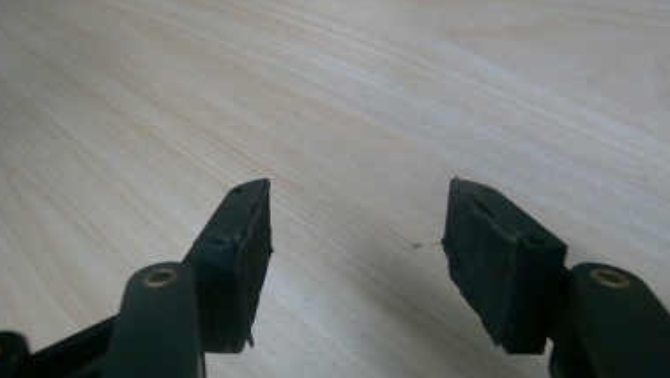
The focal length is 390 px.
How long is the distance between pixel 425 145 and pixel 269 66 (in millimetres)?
89

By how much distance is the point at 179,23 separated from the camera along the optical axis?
0.220 meters

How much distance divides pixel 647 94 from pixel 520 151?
47mm

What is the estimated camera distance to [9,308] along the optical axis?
18.3 centimetres

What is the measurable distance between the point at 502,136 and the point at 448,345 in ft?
0.258

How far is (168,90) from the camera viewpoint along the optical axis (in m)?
0.204

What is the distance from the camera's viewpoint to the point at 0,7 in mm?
285

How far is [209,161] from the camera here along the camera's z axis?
0.181 metres

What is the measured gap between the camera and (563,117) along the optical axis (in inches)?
5.65

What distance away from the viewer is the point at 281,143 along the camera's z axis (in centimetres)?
17.3

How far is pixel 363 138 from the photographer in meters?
0.163

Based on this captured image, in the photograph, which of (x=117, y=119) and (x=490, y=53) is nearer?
(x=490, y=53)

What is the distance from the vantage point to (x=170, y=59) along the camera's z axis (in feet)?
0.695

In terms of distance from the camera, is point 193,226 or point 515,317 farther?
point 193,226

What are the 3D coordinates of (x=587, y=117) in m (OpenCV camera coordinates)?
(0.092, -0.026, 0.141)

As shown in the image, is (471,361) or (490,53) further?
(490,53)

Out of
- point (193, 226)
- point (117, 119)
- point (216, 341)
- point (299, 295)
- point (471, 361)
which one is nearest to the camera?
point (216, 341)

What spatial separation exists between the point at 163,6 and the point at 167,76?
0.056m

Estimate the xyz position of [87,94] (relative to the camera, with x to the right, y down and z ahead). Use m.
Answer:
(-0.147, -0.056, 0.222)

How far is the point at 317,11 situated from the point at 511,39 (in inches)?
3.69

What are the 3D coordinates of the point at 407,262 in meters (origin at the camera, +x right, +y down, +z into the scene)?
(0.026, 0.027, 0.141)

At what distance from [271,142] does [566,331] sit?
0.136 metres

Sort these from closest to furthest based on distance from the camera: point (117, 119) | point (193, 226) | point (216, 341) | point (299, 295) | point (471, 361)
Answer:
1. point (216, 341)
2. point (471, 361)
3. point (299, 295)
4. point (193, 226)
5. point (117, 119)
